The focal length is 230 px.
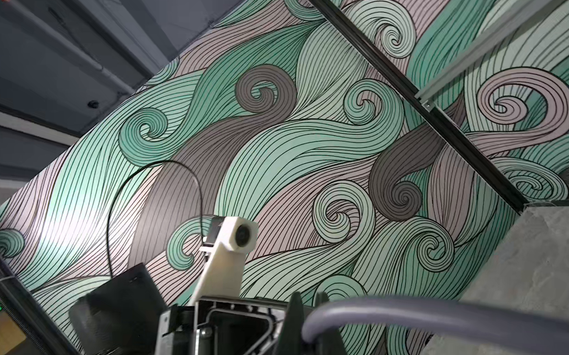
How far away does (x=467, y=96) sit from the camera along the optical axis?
505mm

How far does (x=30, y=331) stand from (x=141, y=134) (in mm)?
446

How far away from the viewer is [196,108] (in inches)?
25.60

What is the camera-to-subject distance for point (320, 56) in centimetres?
66.2

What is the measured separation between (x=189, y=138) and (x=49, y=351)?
19.85 inches

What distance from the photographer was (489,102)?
0.475 meters

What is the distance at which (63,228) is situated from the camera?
24.25 inches

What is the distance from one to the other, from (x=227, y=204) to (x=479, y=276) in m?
0.638

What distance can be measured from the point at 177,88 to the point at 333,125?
43.4 cm

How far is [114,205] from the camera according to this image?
0.621 meters

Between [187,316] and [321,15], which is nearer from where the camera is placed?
[187,316]

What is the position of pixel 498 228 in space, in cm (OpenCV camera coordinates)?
(58.0, 12.9, 58.1)

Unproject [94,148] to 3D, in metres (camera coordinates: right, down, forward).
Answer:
(-0.476, -0.070, 0.641)

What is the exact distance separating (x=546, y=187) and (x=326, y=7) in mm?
706

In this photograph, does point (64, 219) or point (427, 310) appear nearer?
point (427, 310)

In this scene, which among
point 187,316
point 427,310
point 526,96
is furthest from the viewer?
point 526,96

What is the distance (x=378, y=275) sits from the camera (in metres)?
0.576

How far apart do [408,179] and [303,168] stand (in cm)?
28.5

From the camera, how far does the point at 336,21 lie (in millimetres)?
650

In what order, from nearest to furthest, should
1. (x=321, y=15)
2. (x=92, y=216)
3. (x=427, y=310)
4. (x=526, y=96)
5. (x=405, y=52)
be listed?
(x=427, y=310) → (x=526, y=96) → (x=405, y=52) → (x=92, y=216) → (x=321, y=15)

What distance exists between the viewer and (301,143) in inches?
24.70

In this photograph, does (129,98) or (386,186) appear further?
(129,98)

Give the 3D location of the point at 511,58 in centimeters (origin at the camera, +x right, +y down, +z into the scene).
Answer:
(42.3, -20.7, 39.0)
